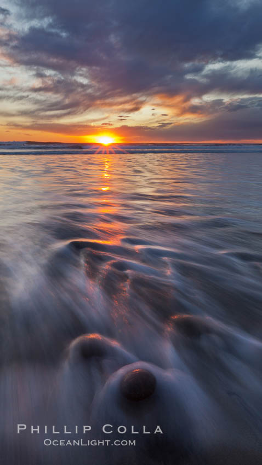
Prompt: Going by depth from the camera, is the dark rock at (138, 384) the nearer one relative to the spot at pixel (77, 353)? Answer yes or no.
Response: yes

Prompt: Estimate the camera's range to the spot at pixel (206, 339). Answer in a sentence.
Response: The depth is 1.215 m.

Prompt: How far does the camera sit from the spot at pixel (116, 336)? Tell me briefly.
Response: Depth: 1.237 m.

